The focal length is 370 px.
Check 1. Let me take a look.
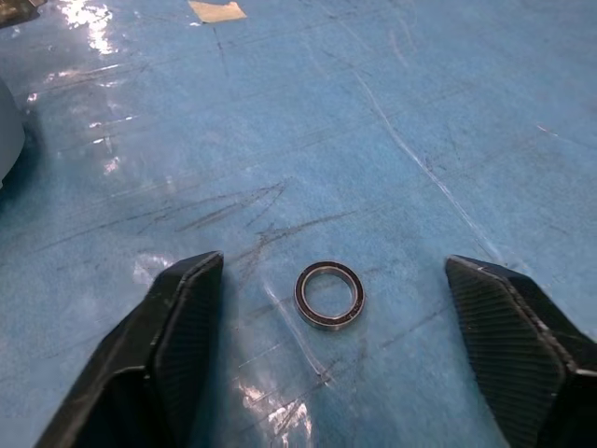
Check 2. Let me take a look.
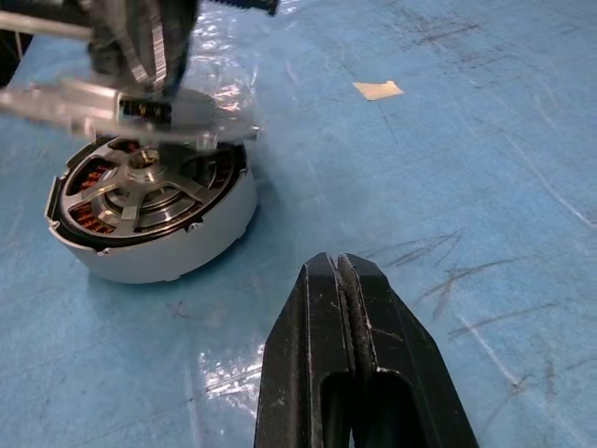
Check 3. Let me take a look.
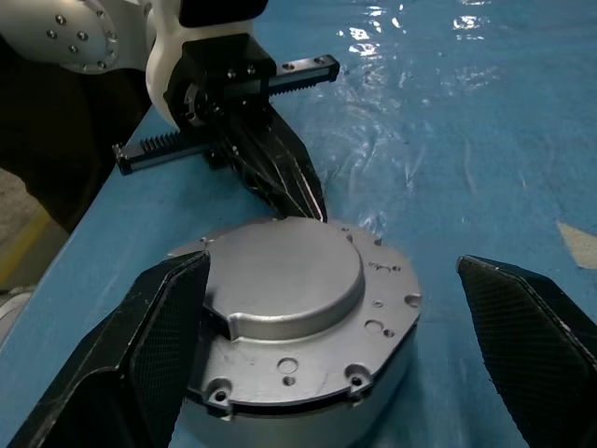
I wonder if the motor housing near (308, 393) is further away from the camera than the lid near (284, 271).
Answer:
Nope.
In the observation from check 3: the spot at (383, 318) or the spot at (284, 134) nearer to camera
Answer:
The spot at (383, 318).
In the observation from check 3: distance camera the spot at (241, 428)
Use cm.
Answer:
8.9 cm.
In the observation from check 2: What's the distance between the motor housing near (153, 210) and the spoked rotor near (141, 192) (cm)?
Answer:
1.2 cm.
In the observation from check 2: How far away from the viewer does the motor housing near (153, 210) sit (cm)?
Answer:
15.4 cm.
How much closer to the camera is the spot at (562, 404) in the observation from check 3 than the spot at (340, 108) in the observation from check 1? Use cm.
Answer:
9.5 cm.
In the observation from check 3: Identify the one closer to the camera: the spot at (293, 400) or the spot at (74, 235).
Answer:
The spot at (293, 400).
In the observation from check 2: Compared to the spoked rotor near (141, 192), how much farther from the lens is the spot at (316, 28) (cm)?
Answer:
17.4 cm.
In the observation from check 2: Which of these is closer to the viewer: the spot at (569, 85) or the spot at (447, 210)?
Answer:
The spot at (447, 210).
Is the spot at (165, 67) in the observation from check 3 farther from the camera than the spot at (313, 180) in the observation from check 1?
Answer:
Yep.
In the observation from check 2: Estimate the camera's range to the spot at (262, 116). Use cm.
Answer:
24.5 cm.
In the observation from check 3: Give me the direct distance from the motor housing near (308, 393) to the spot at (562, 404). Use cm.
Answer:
4.9 cm.
